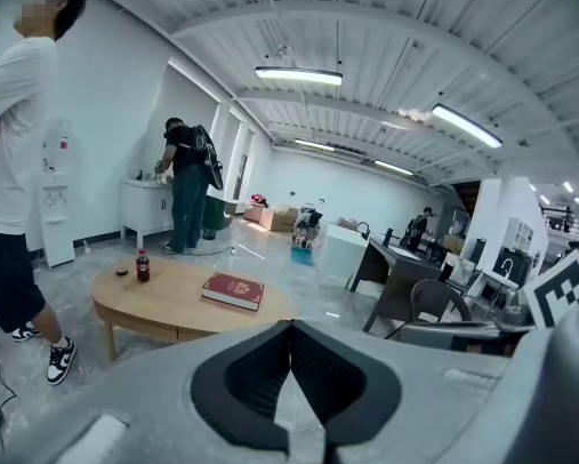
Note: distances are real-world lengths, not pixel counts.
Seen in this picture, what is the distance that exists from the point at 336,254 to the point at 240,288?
6.137 ft

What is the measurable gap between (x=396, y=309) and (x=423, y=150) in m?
4.094

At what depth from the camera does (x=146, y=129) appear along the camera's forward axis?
176.9 centimetres

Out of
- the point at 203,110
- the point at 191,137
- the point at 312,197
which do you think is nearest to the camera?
the point at 191,137

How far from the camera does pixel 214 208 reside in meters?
2.863

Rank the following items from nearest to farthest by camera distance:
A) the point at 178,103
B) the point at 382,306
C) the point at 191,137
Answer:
the point at 382,306, the point at 191,137, the point at 178,103

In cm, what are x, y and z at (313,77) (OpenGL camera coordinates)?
(30.1, 200.8, -179.1)

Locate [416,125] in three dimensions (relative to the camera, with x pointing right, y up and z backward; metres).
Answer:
(2.290, 1.964, -2.424)

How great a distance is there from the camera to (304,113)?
12.201 feet

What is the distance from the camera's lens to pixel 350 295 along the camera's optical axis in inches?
79.80

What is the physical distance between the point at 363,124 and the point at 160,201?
414.0 cm

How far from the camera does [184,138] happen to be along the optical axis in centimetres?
165.3

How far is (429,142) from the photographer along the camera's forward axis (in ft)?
9.492

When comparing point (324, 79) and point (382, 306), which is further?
point (324, 79)

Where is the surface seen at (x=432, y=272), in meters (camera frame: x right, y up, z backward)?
(1.188, -0.333, -1.168)

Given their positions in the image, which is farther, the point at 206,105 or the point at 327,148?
the point at 327,148

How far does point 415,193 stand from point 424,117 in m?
2.994

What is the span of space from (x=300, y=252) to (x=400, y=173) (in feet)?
13.289

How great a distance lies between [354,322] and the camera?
149.7 cm

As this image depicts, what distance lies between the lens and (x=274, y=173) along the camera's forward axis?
18.023 feet

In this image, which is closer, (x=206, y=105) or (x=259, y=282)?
(x=259, y=282)

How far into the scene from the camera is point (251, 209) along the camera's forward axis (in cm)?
469.7

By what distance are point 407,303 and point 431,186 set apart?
506.3 cm
